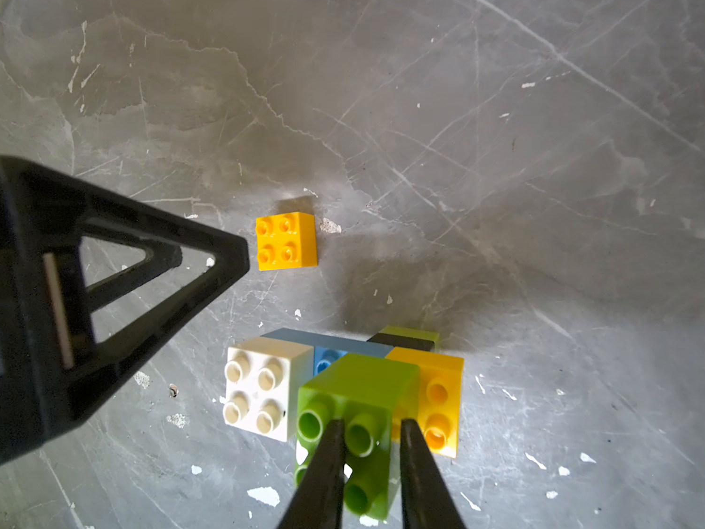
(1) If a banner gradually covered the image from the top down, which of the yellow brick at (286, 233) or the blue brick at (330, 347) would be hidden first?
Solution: the yellow brick
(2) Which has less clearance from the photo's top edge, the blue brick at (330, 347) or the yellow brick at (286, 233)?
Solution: the yellow brick
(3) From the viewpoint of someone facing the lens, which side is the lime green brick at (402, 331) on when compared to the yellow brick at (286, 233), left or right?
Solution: left
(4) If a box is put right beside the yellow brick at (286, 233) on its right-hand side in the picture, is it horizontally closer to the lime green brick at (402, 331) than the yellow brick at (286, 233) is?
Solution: yes
